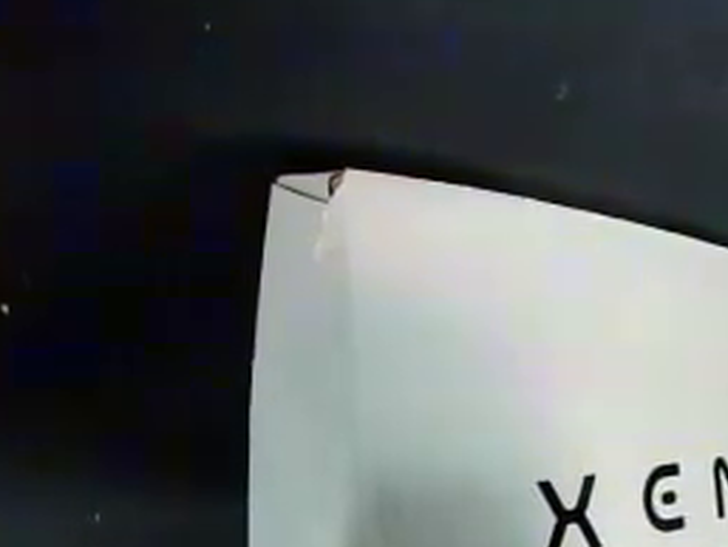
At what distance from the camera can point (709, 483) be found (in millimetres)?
112

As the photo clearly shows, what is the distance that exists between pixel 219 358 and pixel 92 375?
0.112 feet

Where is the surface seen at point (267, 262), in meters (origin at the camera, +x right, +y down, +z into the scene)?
(-0.023, -0.003, 0.146)

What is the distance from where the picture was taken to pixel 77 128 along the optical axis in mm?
127

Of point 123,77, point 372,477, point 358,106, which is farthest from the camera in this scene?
point 358,106

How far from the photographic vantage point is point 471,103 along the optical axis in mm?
156

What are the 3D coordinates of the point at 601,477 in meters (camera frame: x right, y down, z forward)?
(0.044, 0.037, 0.101)

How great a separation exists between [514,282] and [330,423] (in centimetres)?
4.1

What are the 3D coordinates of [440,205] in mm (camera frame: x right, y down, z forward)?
(13, -12, 104)

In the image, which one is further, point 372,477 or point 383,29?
point 383,29

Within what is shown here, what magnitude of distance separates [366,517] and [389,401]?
0.060ft

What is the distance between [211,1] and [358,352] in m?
0.09

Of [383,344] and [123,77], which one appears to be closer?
[383,344]

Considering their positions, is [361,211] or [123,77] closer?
[361,211]

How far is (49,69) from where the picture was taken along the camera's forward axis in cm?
12.1

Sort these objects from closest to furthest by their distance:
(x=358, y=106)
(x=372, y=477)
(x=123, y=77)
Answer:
(x=372, y=477) < (x=123, y=77) < (x=358, y=106)

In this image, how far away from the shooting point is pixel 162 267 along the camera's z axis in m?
0.14

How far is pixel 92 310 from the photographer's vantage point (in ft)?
0.45

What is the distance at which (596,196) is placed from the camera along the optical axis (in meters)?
0.18

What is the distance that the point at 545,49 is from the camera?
15.8 cm

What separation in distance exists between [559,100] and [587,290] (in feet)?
0.25

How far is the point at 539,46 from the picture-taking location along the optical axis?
158 millimetres

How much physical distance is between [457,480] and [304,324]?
0.04 metres
